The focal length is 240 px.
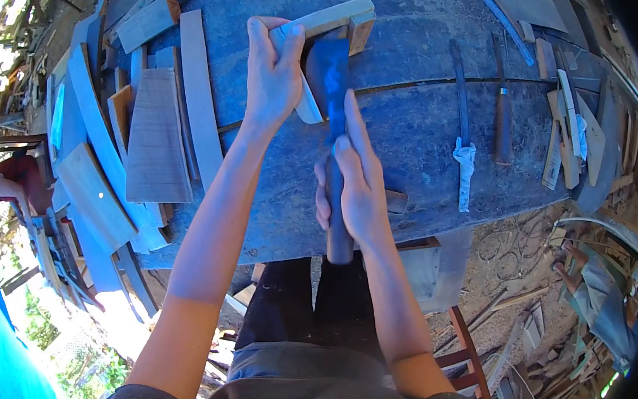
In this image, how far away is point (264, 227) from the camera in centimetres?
43.6

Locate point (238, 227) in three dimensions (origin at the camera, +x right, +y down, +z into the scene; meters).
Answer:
(-0.085, 0.030, 0.242)

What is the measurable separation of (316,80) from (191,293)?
0.269 meters

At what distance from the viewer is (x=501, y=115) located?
30.9cm

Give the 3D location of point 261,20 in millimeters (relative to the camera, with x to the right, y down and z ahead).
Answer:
(-55, -187, 190)

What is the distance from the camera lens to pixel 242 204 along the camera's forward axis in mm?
237

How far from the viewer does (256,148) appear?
22.5 cm

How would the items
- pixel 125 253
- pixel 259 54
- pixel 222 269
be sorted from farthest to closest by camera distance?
pixel 125 253
pixel 222 269
pixel 259 54

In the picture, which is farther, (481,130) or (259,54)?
(481,130)

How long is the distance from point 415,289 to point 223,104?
0.703m

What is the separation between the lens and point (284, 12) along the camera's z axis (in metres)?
0.311

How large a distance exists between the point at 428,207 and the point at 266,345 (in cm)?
40.1

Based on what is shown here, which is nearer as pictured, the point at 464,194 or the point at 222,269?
the point at 222,269

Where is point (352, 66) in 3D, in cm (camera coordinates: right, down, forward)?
(5.7, -21.2, 33.4)

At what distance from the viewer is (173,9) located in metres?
0.279

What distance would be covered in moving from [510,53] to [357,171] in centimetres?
43.5

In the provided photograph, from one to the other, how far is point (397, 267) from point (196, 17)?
1.738 feet

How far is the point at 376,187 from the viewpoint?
0.753 feet

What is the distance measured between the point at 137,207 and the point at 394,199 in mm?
502

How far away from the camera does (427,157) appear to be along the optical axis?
37.0 cm

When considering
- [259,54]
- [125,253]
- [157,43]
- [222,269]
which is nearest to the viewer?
[259,54]

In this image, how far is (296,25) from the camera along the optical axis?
7.83 inches

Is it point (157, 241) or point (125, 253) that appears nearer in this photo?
point (157, 241)
